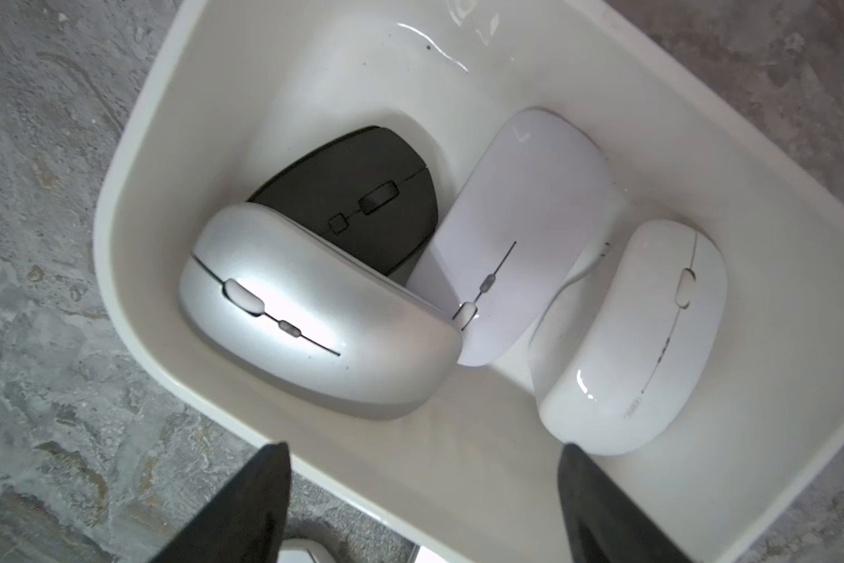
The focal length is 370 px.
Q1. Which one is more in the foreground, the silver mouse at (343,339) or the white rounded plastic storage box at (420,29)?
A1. silver mouse

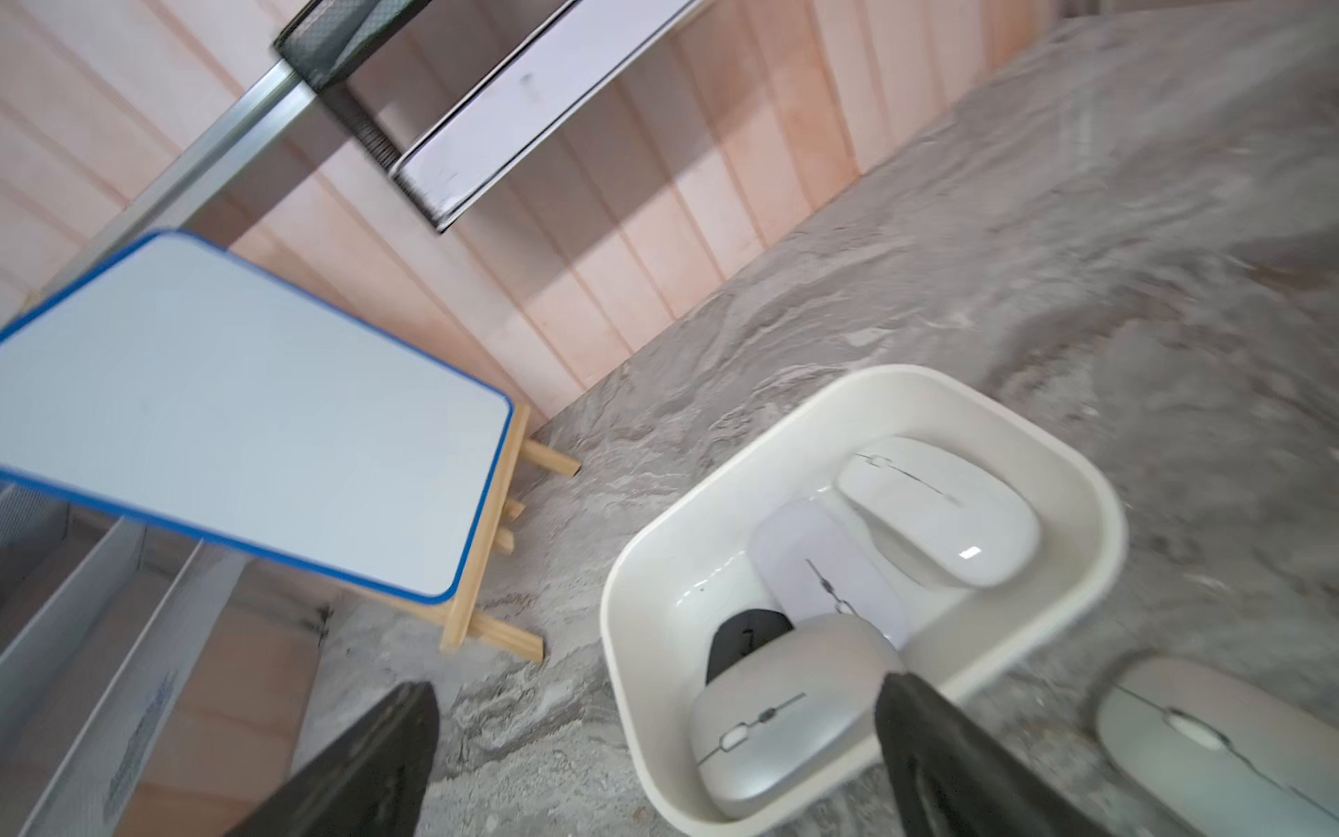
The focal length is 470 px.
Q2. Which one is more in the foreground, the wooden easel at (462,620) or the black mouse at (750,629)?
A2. black mouse

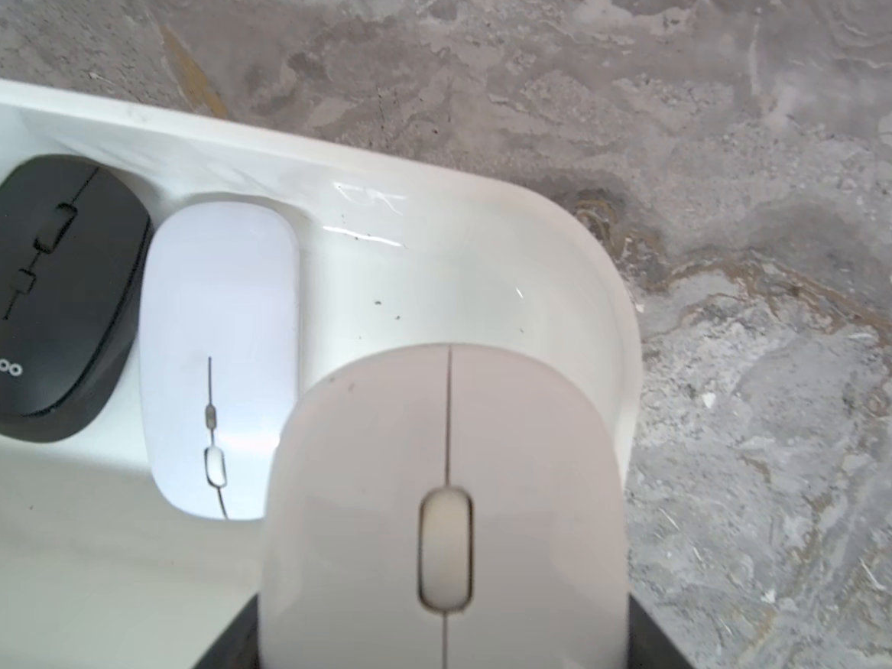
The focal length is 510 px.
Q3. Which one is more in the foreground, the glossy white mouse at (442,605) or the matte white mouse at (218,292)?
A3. glossy white mouse

